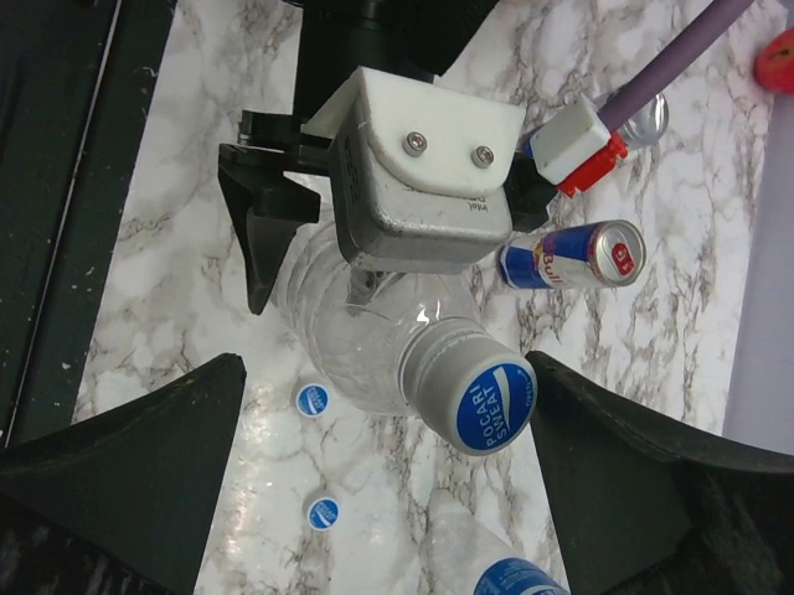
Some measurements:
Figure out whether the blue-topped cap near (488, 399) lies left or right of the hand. right
